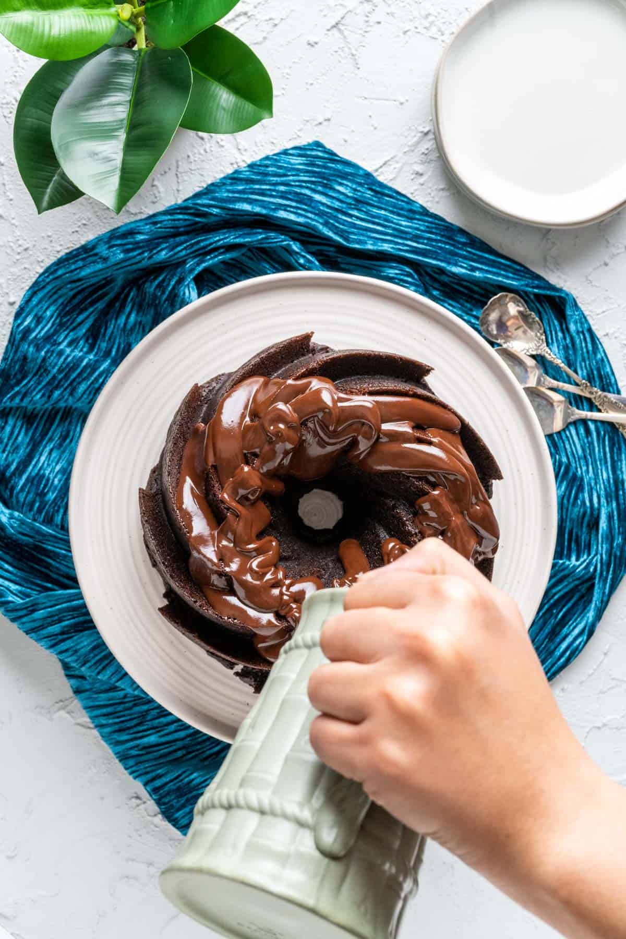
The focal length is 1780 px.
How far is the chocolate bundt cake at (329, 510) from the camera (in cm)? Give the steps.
Opposite edges: (158, 610), (487, 446)
Actual size ≈ 17.6 cm
Size in the image = √((487 - 158)² + (610 - 446)²) = 368 px
Depth = focal length · actual size / size in the image = 1780 · 17.6 / 368 = 85.1 cm
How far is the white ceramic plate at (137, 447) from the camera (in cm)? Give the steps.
Opposite edges: (68, 505), (555, 505)
Actual size ≈ 25.5 cm
Size in the image = 555 - 68 = 487 px
Depth = focal length · actual size / size in the image = 1780 · 25.5 / 487 = 93.2 cm
